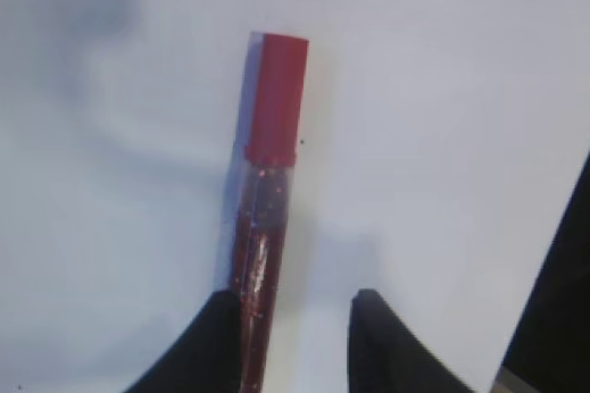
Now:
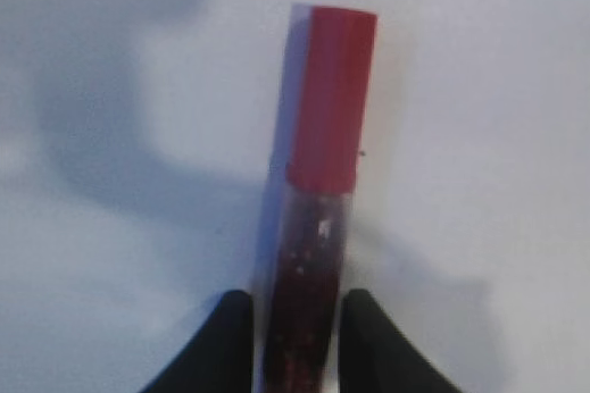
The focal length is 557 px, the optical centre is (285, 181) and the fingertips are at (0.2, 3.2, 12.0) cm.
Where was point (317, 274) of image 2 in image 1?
[266, 230]
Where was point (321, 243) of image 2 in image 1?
[269, 205]
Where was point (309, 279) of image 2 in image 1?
[260, 235]
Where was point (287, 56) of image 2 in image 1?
[246, 68]
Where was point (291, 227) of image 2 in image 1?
[247, 194]
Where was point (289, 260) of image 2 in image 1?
[245, 218]
